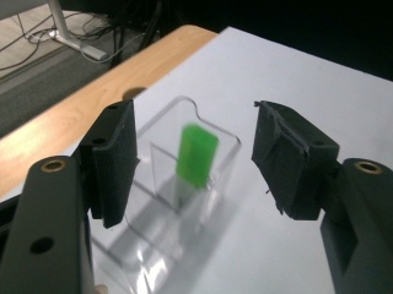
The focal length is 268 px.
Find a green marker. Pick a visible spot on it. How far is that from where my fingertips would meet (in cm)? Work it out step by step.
Where the fingertips would meet: at (189, 135), depth ≈ 10.8 cm
Green marker: at (197, 153), depth ≈ 16.8 cm
Ahead = object depth − fingertip depth = 16.8 − 10.8 = 6.0 cm
Right of the fingertips ≈ 0.7 cm
Down from the fingertips ≈ 0.9 cm
Distance = √(ahead² + right² + down²) = √(6.0² + 0.7² + 0.9²) = 6.1 cm
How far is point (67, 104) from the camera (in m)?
0.398
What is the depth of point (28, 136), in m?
0.355
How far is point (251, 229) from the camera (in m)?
0.253
